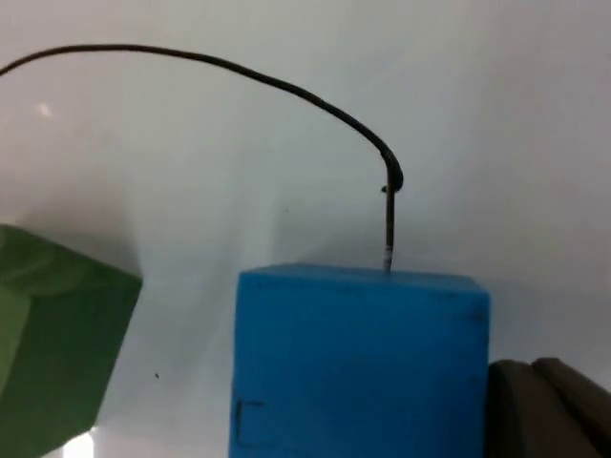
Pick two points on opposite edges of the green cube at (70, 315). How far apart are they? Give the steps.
Actual size ≈ 5.4 cm
Edges: (70, 250), (70, 438)
Size in pixels = 438 - 250 = 188 px
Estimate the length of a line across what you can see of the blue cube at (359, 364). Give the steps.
Actual size ≈ 4.8 cm
Edges: (235, 359), (486, 371)
Size in pixels = √((486 - 235)² + (371 - 359)²) = 251 px
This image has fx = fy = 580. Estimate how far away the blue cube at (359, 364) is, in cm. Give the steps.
Distance = focal length × actual size / size in pixels = 580 × 4.8 / 251 = 11.1 cm
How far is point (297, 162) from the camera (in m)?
0.168
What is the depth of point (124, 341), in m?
0.178
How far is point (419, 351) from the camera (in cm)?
10.9
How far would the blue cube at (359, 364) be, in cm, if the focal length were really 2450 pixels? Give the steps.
Distance = focal length × actual size / size in pixels = 2450 × 4.8 / 251 = 46.9 cm
